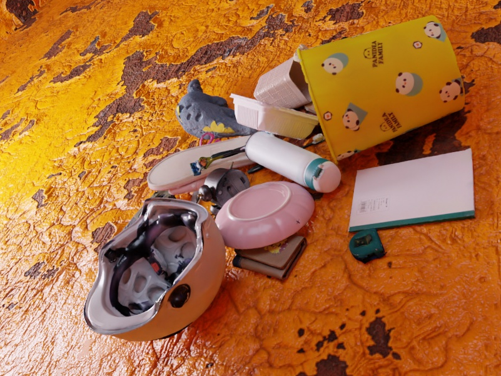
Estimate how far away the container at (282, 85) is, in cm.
132.1
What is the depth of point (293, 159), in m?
1.081
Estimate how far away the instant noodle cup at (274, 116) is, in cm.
120.3
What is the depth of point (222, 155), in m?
1.195
